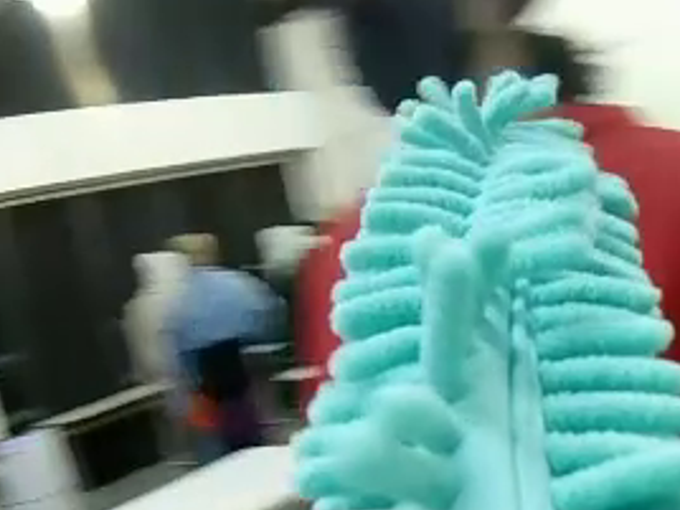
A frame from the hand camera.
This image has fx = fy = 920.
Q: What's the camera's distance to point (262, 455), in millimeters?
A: 2649 mm.
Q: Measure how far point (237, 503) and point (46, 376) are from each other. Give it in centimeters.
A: 455.4 cm.
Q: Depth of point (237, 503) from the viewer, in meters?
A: 2.154 m.
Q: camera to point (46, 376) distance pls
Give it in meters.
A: 6.305 m.
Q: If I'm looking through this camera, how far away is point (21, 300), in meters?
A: 6.258 m.
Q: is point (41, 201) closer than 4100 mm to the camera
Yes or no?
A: No.
